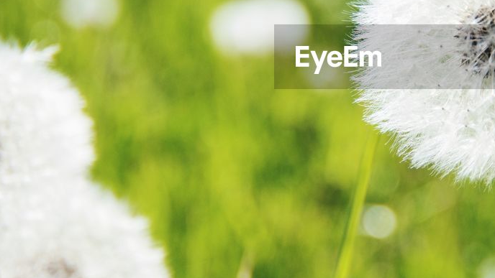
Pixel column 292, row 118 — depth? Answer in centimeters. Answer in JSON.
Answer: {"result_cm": 49.1}
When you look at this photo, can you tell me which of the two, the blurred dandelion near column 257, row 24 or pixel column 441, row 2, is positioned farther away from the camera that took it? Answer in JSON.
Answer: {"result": "blurred dandelion near column 257, row 24"}
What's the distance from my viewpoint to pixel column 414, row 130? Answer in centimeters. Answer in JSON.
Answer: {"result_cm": 19.5}
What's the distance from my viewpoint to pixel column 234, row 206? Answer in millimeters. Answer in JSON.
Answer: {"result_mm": 397}
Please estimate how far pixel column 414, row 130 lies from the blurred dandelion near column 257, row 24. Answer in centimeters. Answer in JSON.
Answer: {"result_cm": 34.6}
